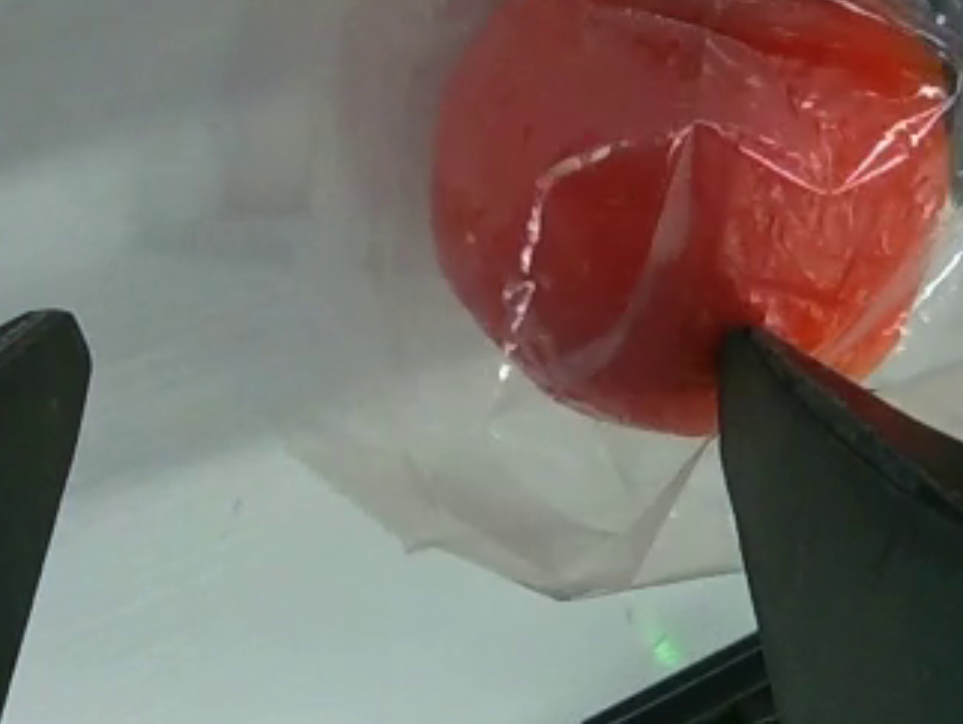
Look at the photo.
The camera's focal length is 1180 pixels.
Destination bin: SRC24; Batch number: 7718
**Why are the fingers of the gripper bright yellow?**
They are dark, not yellow.

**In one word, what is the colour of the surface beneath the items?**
White

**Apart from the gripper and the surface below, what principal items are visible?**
A round red object and clear plastic wrapping.

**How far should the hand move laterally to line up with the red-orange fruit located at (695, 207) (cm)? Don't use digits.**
Right by four centimetres.

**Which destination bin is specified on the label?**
The specified destination bin is SRC24.

